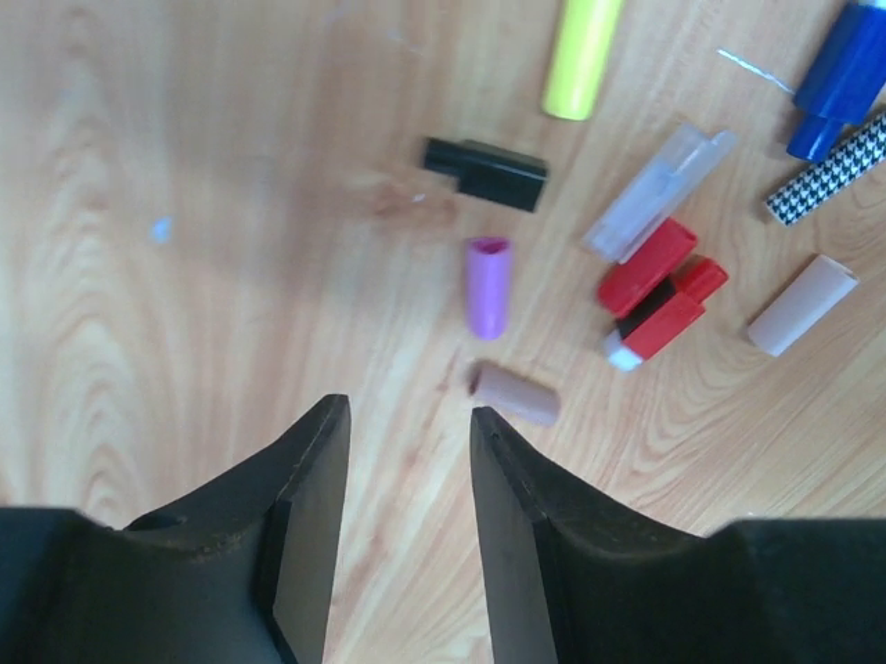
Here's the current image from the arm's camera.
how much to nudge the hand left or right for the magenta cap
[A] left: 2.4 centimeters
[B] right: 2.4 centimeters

B

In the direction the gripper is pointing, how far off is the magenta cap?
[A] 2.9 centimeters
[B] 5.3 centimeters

B

